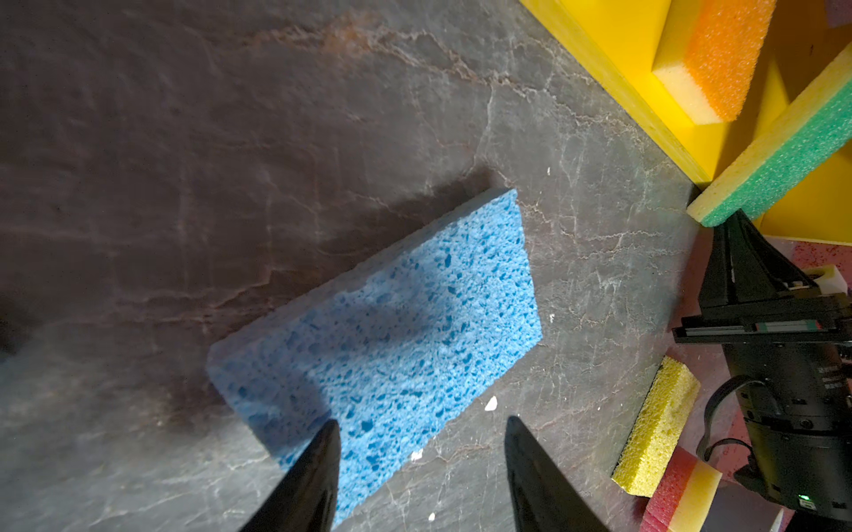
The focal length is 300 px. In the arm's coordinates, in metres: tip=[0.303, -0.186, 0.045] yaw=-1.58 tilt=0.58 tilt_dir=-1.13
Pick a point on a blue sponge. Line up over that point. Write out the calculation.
Blue sponge: at (392, 331)
Spot straight below the gripper: (391, 398)
Error right in the image ≈ 0.001 m
Error up in the image ≈ 0.025 m
Image right, in the arm's axes = (cos(yaw), sin(yaw)) = (cos(-1.58), sin(-1.58)) = (-0.009, -1.000)
Image up, in the arm's axes = (-sin(yaw), cos(yaw)) = (1.000, -0.009)
Move = error right × image right + error up × image up = 0.001 × (-0.009, -1.000) + 0.025 × (1.000, -0.009) = (0.025, -0.001) m
Target = tip + move = (0.303, -0.186) + (0.025, -0.001) = (0.328, -0.187) m
Length of the move = √(0.025² + (-0.001)²) = 0.025 m
Lined up before moving (within 0.02 m)? 0.025 ≥ 0.02, so no
